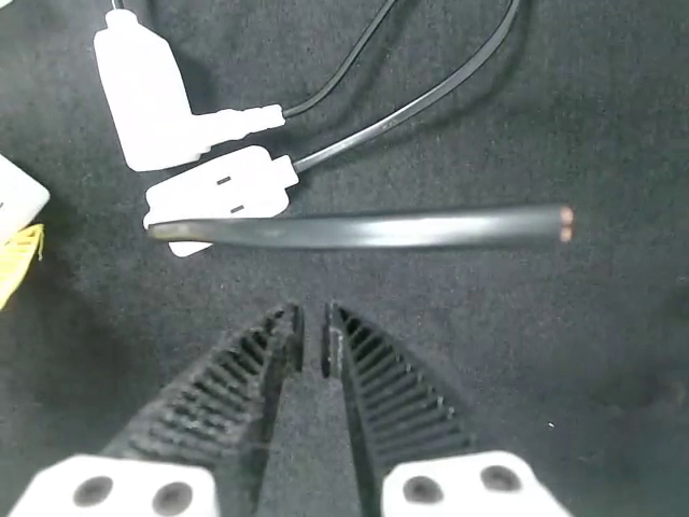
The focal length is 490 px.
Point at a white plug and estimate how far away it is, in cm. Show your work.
Pixel: (242, 183)
Edge pixels: (147, 191), (297, 179)
Size in pixels = sqrt((297 - 147)**2 + (191 - 179)**2) = 150 px
Physical size ~ 5.9 cm
Distance from the camera = focal length * physical size / size in pixels = 490 * 5.9 / 150 = 19.3 cm
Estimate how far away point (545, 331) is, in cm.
21.4
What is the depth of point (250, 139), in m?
0.203
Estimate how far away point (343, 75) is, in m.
0.196
